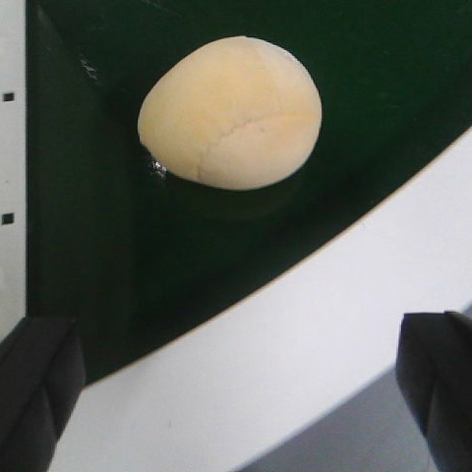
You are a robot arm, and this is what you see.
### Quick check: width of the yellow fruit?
9.1 cm

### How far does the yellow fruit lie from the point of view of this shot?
22.2 cm

